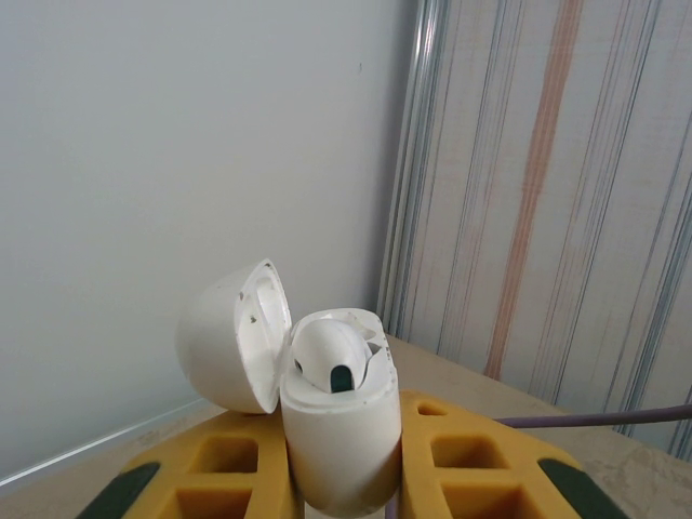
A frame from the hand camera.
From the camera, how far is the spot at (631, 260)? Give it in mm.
~659 millimetres
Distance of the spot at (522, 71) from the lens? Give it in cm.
~73.1 centimetres
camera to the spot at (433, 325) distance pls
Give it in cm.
~90.3 centimetres
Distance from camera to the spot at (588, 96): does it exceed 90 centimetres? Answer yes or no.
no
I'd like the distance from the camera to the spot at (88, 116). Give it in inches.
~19.0 inches
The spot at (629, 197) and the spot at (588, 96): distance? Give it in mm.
~174 millimetres
